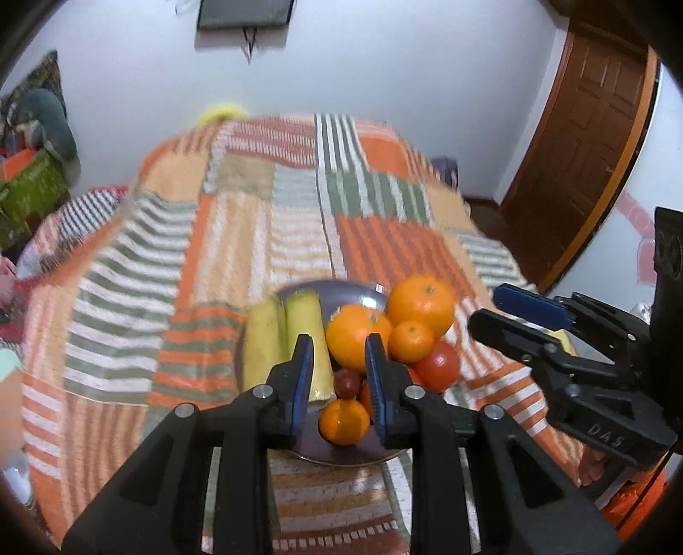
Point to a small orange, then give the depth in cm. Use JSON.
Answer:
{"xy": [343, 421], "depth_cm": 16.4}

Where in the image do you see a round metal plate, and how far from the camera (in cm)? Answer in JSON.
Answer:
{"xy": [354, 293], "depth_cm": 27.8}

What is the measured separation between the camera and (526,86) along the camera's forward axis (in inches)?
45.96

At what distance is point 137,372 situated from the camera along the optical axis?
6.72 inches

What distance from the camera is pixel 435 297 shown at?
0.22 meters

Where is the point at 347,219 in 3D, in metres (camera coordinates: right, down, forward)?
(0.007, -0.086, 0.398)

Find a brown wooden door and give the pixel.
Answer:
(593, 141)

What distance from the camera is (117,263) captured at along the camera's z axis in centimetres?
21.6

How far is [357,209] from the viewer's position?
0.42 m

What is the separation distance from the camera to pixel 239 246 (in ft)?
0.97

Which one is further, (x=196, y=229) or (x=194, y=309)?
(x=196, y=229)

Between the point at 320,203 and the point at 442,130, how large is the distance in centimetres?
140.4

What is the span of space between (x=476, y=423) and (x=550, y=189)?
6.988 feet

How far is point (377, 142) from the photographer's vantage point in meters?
0.57

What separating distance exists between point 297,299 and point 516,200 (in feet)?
7.21

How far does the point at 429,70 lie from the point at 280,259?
142.5 centimetres

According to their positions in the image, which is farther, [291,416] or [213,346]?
[213,346]

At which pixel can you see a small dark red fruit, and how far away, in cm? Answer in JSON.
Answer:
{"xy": [348, 383], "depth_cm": 18.6}

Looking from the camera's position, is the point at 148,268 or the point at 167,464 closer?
the point at 167,464

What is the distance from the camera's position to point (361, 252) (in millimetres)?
341

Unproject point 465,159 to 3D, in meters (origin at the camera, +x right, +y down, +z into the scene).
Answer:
(0.869, -0.818, 1.587)

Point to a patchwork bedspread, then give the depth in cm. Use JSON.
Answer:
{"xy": [239, 238], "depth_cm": 30.4}
